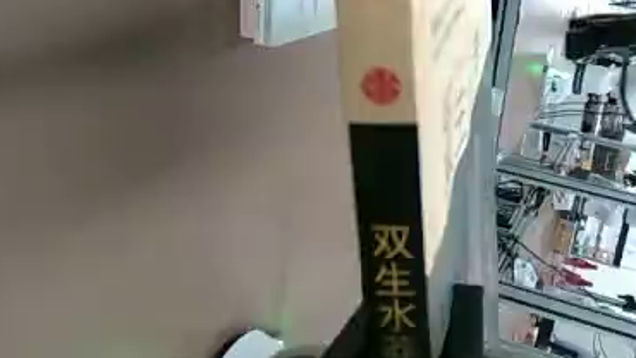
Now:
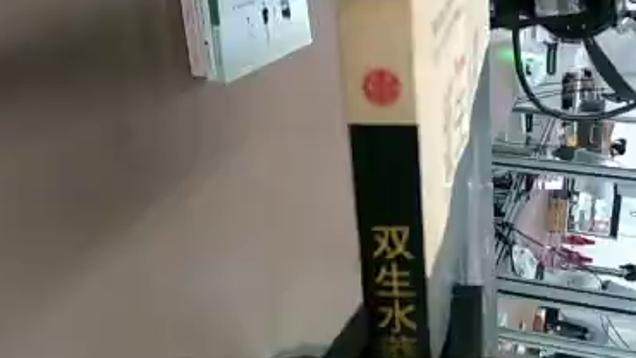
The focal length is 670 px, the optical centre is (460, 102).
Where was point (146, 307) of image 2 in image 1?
[167, 250]
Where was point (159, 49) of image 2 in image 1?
[214, 6]
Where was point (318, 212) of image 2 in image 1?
[336, 190]
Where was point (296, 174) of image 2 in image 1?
[321, 149]
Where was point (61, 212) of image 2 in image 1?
[105, 145]
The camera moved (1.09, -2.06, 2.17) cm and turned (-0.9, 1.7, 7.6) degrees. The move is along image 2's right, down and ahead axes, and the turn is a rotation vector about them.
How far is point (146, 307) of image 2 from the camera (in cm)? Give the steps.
Match in image 1: (167, 250)
Lens distortion: small
With the camera's turn undone = (167, 250) rotated by (0.9, -1.7, -7.6) degrees = (166, 280)
Disparity in y = 280 - 307 = -27 px
Pixels from centre = 280 - 102 = 178 px
Depth = (focal length × move down - pixels from centre × move ahead) / disparity = (670 × (-2.06) - 178 × 2.17) / (-27) = (-1380.2 - 386.26) / (-27) = -1766.46 / (-27) = 65.4 cm
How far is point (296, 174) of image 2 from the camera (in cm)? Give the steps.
Match in image 1: (321, 149)
Lens distortion: small
With the camera's turn undone = (321, 149) rotated by (0.9, -1.7, -7.6) degrees = (307, 158)
Disparity in y = 158 - 174 = -16 px
Pixels from centre = 158 - 102 = 56 px
Depth = (focal length × move down - pixels from centre × move ahead) / disparity = (670 × (-2.06) - 56 × 2.17) / (-16) = (-1380.2 - 121.52) / (-16) = -1501.72 / (-16) = 93.9 cm
